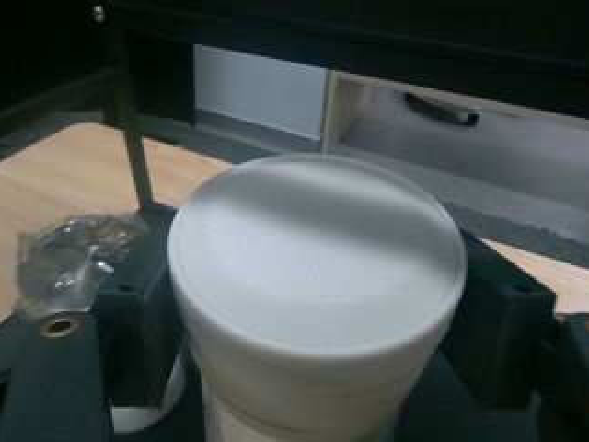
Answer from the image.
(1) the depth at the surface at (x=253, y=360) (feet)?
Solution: 0.2 ft
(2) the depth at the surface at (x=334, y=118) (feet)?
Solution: 5.8 ft
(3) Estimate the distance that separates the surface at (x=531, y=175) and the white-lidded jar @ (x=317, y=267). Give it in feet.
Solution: 6.5 ft
